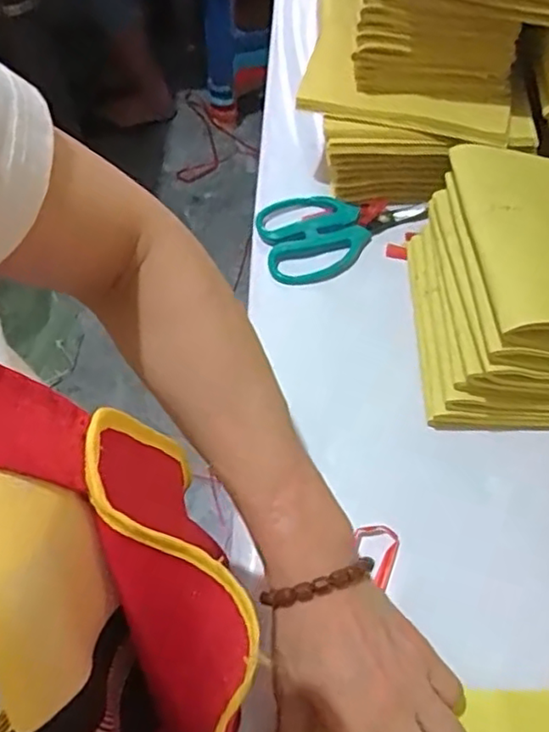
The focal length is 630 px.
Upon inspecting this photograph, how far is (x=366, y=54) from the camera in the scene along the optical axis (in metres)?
0.48

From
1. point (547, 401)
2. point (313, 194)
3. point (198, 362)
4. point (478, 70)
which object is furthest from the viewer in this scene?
point (313, 194)

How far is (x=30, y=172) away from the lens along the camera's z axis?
245 millimetres

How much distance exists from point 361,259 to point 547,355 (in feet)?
0.62

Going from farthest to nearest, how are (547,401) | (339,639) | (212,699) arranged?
(547,401), (339,639), (212,699)

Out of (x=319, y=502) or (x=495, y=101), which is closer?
(x=319, y=502)

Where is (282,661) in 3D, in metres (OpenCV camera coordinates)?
(0.004, 0.145, 0.299)

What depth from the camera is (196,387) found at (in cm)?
32.6

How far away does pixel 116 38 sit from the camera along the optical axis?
2.01 metres

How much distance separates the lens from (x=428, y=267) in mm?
483

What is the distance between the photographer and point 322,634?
11.70 inches

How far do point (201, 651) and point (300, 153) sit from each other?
1.626 ft

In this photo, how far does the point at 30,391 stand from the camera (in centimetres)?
16.1

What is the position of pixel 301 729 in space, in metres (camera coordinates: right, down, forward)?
(0.014, 0.182, 0.303)

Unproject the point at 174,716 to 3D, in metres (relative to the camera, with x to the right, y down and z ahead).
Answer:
(-0.036, 0.125, 0.217)

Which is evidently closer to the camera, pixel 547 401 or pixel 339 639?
pixel 339 639

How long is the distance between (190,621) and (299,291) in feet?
1.23

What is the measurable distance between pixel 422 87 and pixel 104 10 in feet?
5.93

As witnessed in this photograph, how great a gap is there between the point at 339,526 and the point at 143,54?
2004mm

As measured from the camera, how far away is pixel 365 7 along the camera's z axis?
0.46 m

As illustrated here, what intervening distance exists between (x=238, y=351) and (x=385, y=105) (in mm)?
273

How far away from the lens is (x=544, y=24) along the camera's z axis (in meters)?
0.45

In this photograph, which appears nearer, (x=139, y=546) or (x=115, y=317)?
(x=139, y=546)
